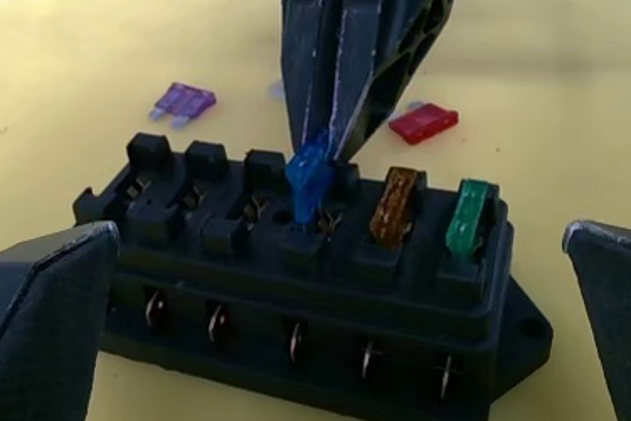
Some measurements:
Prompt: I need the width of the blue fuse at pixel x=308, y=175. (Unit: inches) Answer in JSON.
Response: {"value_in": 0.4}

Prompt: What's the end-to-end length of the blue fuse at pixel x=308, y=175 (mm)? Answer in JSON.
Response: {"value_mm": 17}

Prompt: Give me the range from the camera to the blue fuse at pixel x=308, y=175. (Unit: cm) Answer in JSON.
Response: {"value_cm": 13.4}

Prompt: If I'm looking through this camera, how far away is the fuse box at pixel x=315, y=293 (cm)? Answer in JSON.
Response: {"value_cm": 13.1}

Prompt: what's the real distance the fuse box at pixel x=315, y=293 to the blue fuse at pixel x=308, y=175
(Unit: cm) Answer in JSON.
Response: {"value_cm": 2.4}

